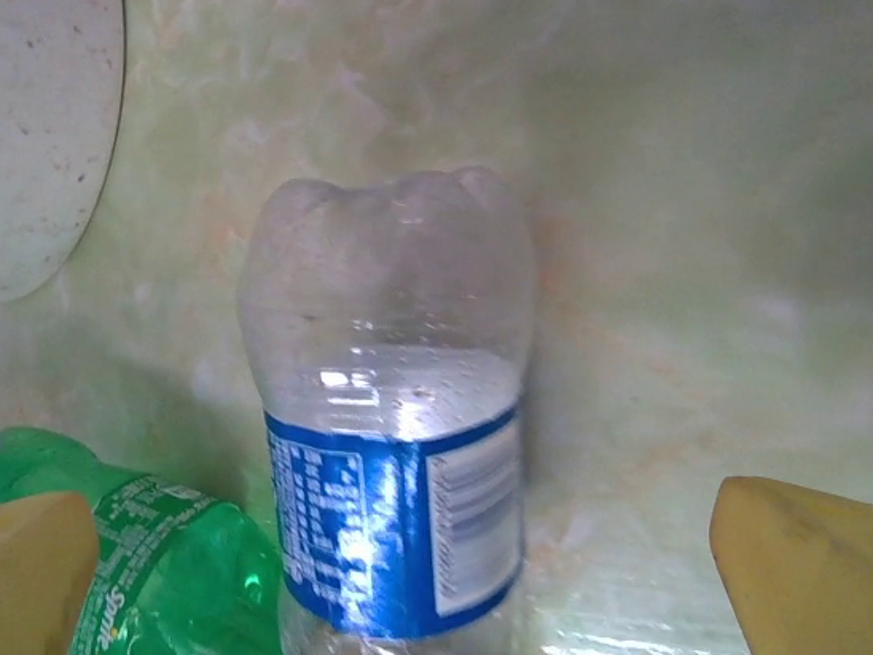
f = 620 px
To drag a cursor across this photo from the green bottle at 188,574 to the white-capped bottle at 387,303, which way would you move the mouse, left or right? right
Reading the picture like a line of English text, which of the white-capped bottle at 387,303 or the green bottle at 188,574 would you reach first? the green bottle
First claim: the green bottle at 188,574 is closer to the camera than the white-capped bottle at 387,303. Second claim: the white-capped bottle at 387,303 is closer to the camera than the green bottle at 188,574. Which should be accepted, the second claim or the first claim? the second claim
